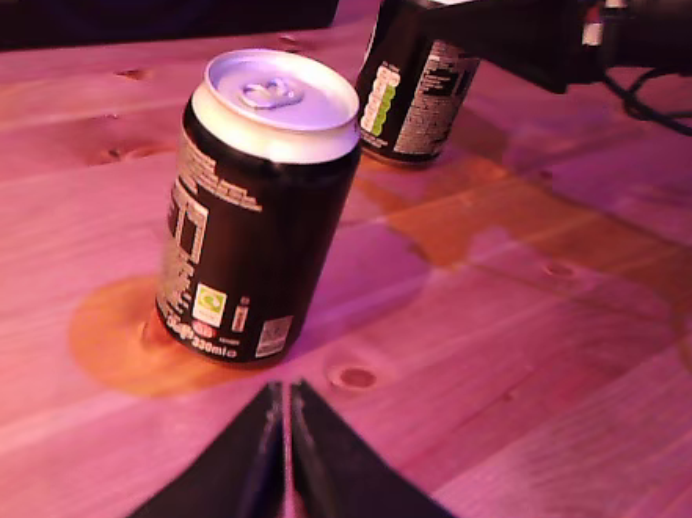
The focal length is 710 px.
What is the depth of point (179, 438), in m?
0.26
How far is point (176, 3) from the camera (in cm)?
49.7
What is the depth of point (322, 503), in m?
0.09
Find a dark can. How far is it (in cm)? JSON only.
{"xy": [270, 131], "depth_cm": 22.0}
